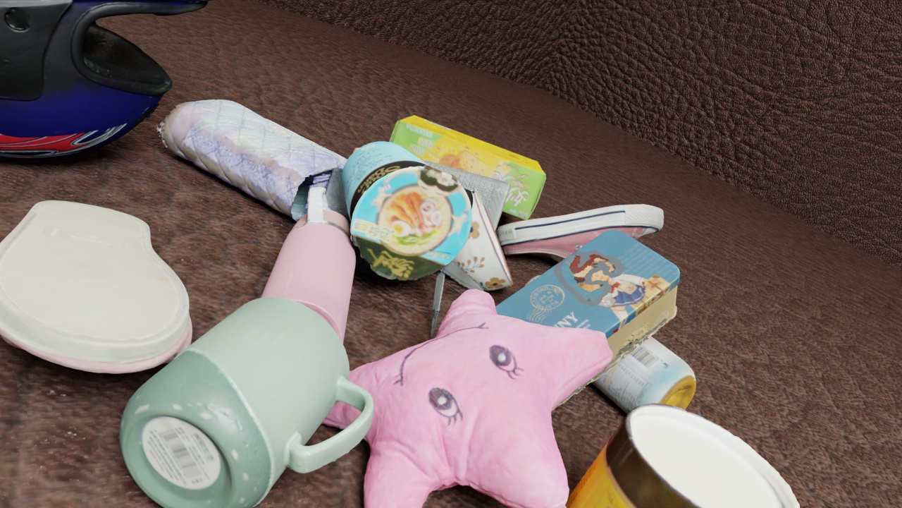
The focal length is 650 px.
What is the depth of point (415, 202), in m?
0.55
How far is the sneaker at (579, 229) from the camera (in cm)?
85.6
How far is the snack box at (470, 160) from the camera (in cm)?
91.5
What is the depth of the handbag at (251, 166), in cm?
74.3
